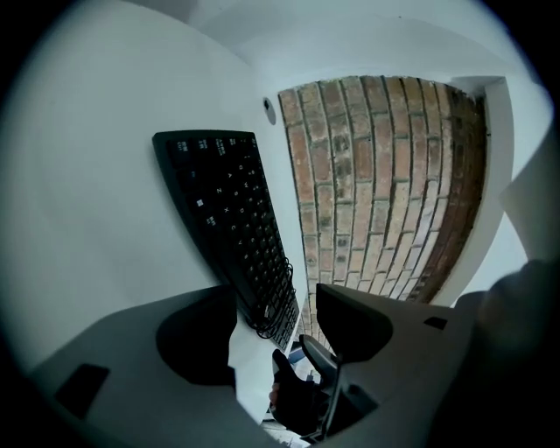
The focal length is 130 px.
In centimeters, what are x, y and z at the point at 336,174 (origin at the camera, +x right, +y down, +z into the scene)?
(19.1, -17.4, 43.1)

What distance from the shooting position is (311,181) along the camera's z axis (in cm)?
46.9

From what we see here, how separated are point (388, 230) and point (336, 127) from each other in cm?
44.2

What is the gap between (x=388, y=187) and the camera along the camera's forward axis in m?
0.390

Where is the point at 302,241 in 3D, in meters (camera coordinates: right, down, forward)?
(0.093, 0.084, 0.606)

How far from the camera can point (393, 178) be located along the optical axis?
370 mm

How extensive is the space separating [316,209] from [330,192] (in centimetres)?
8.6

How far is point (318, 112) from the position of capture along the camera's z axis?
13.90 inches

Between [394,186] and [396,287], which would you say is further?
[396,287]

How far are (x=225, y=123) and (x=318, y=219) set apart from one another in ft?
1.485

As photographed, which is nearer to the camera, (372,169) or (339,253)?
(372,169)

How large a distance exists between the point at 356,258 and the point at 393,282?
0.304 metres

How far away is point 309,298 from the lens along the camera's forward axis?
0.815m

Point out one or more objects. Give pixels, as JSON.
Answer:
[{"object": "coiled black cable", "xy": [278, 302]}, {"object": "keyboard", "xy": [229, 214]}]

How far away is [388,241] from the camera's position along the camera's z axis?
47.8cm

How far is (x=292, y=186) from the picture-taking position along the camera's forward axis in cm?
47.7

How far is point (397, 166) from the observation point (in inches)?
13.66
